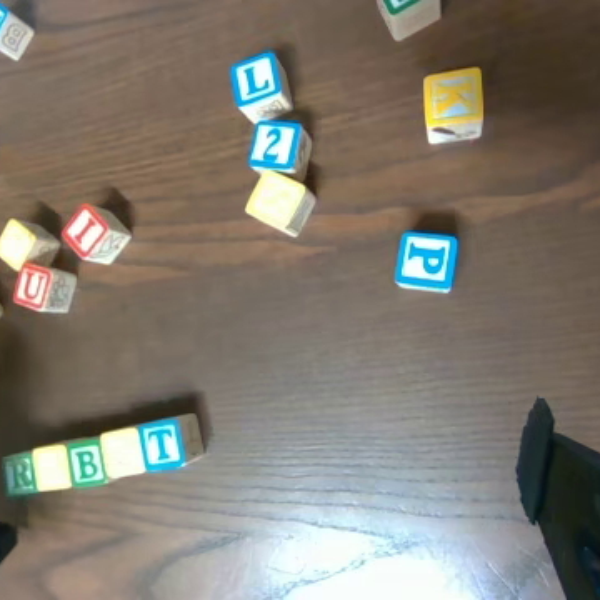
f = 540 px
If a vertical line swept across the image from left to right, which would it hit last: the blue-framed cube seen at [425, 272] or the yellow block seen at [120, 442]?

the blue-framed cube

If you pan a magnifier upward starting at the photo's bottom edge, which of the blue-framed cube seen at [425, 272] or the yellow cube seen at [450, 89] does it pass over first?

the blue-framed cube

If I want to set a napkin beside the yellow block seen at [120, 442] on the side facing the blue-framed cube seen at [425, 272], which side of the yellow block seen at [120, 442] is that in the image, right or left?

right

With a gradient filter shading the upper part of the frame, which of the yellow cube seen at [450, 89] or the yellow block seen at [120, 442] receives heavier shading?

the yellow cube

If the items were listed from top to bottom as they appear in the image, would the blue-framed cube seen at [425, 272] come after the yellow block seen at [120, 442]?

no

